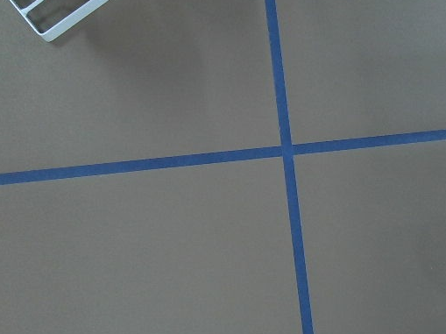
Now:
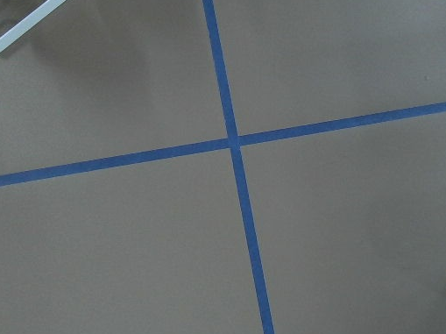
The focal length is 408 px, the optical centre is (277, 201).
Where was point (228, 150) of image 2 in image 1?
[280, 158]
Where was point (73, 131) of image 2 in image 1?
[123, 128]
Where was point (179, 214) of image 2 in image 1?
[226, 221]
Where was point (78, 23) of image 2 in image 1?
[135, 15]
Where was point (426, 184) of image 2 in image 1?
out of view
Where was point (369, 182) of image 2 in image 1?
[423, 202]
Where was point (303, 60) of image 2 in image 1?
[364, 69]
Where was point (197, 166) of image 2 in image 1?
[248, 173]
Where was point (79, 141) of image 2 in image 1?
[129, 139]
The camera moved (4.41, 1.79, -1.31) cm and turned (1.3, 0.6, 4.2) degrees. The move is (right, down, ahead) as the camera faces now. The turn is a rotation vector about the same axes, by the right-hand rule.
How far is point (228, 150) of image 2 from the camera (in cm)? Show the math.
Match in image 1: (280, 158)
Lens distortion: small
Without the rotation = (280, 158) rotated by (-1.3, -0.6, -4.2) degrees = (273, 167)
Shift in x = 273 − 228 = 45 px
Pixels from centre = 273 − 277 = -4 px
Depth = (focal length × move right − pixels from centre × move ahead) ÷ shift = (408 × 4.41 − (-4) × (-1.31)) ÷ 45 = (1799.28 − 5.24) ÷ 45 = 1794.04 ÷ 45 = 39.9 cm
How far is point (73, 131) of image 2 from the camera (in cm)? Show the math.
Match in image 1: (123, 128)
Lens distortion: small
Without the rotation = (123, 128) rotated by (-1.3, -0.6, -4.2) degrees = (114, 149)
Shift in x = 114 − 73 = 41 px
Pixels from centre = 114 − 277 = -163 px
Depth = (focal length × move right − pixels from centre × move ahead) ÷ shift = (408 × 4.41 − (-163) × (-1.31)) ÷ 41 = (1799.28 − 213.53) ÷ 41 = 1585.75 ÷ 41 = 38.7 cm
